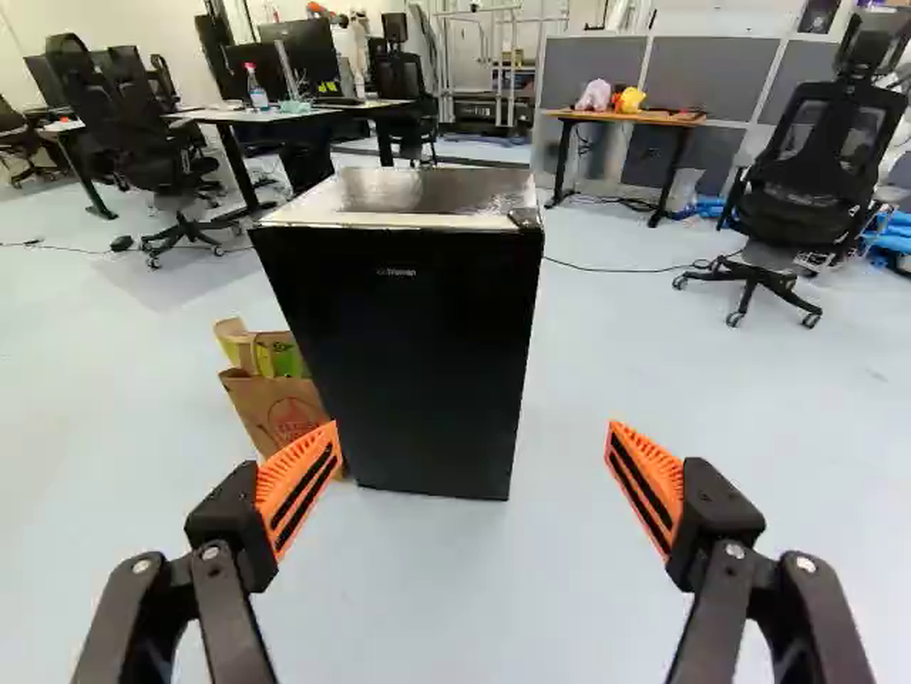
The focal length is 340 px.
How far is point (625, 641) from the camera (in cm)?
73.3
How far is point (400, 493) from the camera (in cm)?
100.4
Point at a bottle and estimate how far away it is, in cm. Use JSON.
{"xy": [258, 96], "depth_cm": 205.4}
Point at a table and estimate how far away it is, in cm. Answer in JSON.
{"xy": [655, 117], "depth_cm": 229.7}
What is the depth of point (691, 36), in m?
2.255
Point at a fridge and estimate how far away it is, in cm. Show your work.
Pixel: (400, 328)
Endpoints: (285, 317), (529, 337)
Size in the image = sqrt((529 - 285)**2 + (337 - 317)**2) = 245 px
Actual size ~ 44.0 cm
Depth = focal length * actual size / size in the image = 340 * 44.0 / 245 = 61.1 cm
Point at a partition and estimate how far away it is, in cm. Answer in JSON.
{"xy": [712, 73], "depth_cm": 230.7}
